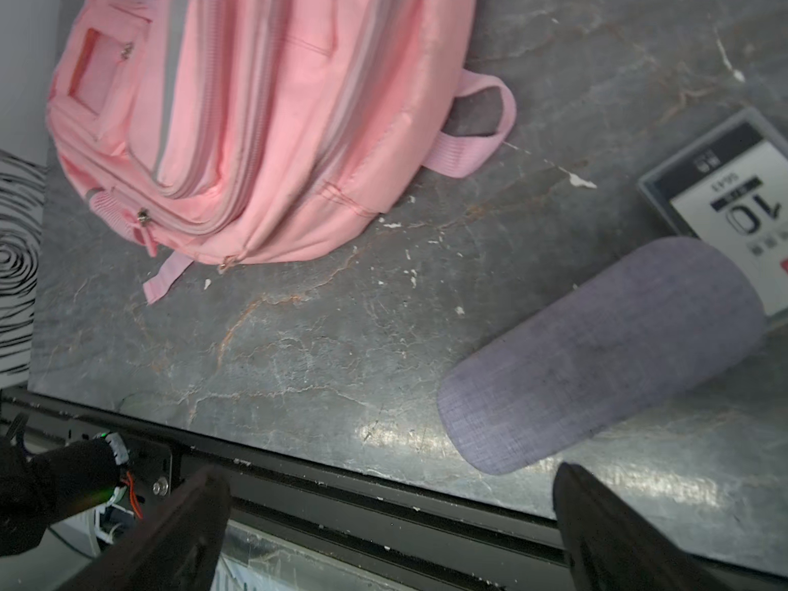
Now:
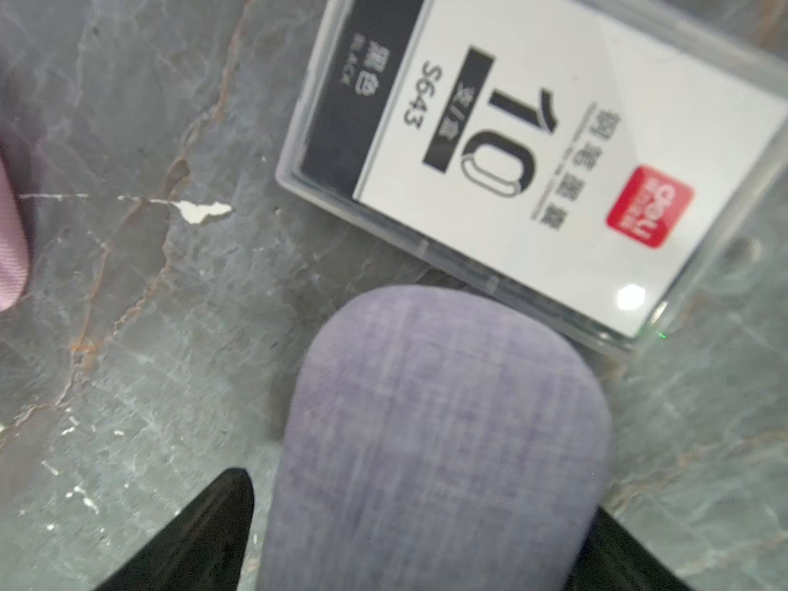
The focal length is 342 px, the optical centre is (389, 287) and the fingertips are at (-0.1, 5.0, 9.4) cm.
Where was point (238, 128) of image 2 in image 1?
[622, 160]
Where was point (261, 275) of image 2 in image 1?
[591, 220]
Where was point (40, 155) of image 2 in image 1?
[520, 130]
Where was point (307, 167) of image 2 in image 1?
[657, 183]
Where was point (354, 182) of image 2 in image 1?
[672, 197]
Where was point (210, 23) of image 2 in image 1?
[636, 120]
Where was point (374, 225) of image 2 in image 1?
[671, 220]
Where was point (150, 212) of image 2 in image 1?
[555, 171]
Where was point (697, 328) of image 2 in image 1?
out of view
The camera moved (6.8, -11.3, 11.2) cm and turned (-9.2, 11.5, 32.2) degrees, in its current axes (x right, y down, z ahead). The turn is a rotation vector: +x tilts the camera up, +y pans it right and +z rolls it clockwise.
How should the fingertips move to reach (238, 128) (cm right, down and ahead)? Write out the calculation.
Match in image 1: (622, 160)
Lens distortion: small
With the camera's turn undone = (622, 160) rotated by (9.2, -11.5, -32.2) degrees = (438, 19)
Parallax in x = 438 − 238 = 200 px
Pixels from centre = 438 − 389 = 49 px
Depth = (focal length × move right − pixels from centre × move ahead) ÷ parallax = (342 × 6.8 − 49 × 11.2) ÷ 200 = (2325.6 − 548.8) ÷ 200 = 1776.8 ÷ 200 = 8.9 cm
Right of the camera ≈ -4.0 cm
Down from the camera ≈ -3.9 cm
From the fingertips = (right, down, depth) − fingertips = (-4.0, -3.9, 8.9) − (-0.1, 5.0, 9.4) = (-3.9, -8.9, -0.5) cm
Between the fingers? no
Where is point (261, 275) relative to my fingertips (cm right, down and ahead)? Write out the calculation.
Match in image 1: (591, 220)
Lens distortion: small
With the camera's turn undone = (591, 220) rotated by (9.2, -11.5, -32.2) degrees = (442, 91)
Parallax in y = 91 − 275 = -184 px
Pixels from centre = 91 − 287 = -196 px
Depth = (focal length × move down − pixels from centre × move ahead) ÷ parallax = (342 × (-11.3) − (-196) × 11.2) ÷ (-184) = (-3864.6 − (-2195.2)) ÷ (-184) = -1669.4 ÷ (-184) = 9.1 cm
Right of the camera = (x − centre x) × depth ÷ focal length = (261 − 389) × 9.1 ÷ 342 = -3.4 cm
Down from the camera = (y − centre y) × depth ÷ focal length = (275 − 287) × 9.1 ÷ 342 = -0.3 cm
From the fingertips = (right, down, depth) − fingertips = (-3.4, -0.3, 9.1) − (-0.1, 5.0, 9.4) = (-3.3, -5.3, -0.3) cm
Between the fingers? no
